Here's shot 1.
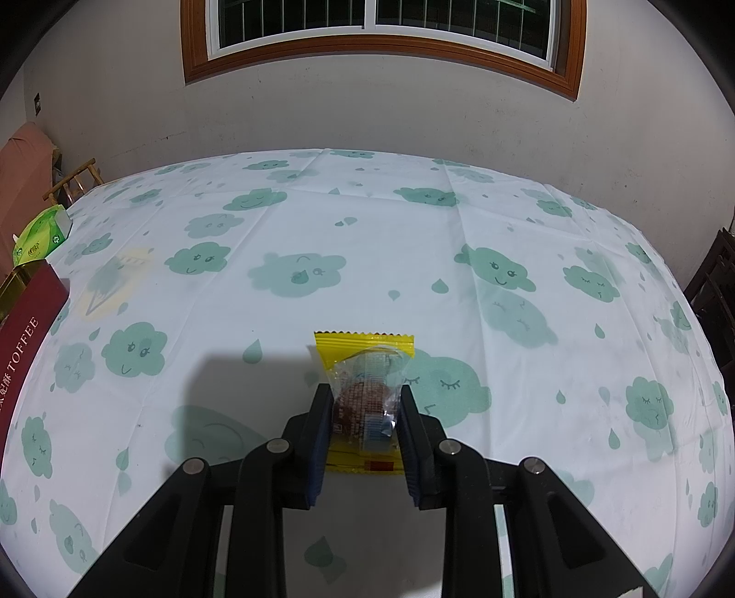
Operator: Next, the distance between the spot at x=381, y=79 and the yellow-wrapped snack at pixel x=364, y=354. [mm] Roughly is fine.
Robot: 1022
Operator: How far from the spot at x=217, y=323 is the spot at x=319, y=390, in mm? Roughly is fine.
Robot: 92
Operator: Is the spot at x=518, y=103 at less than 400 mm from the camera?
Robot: no
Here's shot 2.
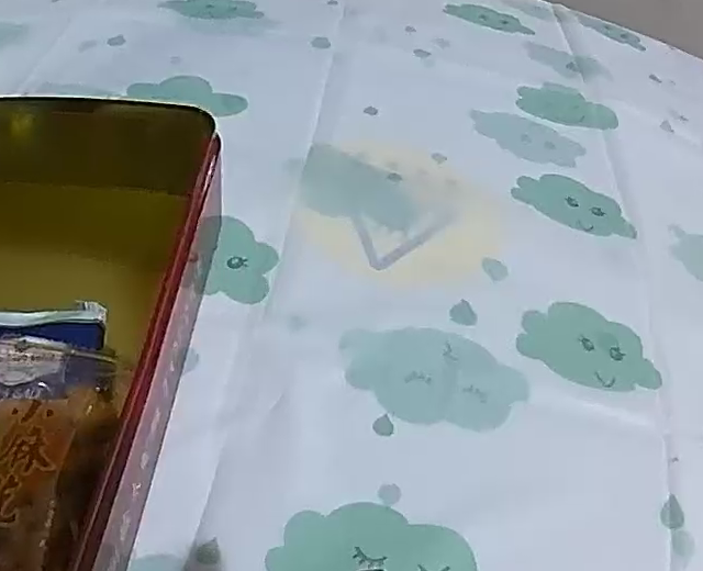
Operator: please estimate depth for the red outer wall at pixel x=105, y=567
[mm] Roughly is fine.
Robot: 150
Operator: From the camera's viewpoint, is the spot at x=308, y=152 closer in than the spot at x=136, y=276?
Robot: no
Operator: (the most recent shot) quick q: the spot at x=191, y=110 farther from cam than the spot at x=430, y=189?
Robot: no
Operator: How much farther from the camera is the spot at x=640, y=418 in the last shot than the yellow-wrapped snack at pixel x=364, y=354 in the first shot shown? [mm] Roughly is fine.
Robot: 138
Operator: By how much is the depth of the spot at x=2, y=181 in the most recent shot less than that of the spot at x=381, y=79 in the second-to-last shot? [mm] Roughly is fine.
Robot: 430
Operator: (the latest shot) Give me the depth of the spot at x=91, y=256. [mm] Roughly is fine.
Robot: 260
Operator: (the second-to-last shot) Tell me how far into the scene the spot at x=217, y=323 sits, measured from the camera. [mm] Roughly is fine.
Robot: 157
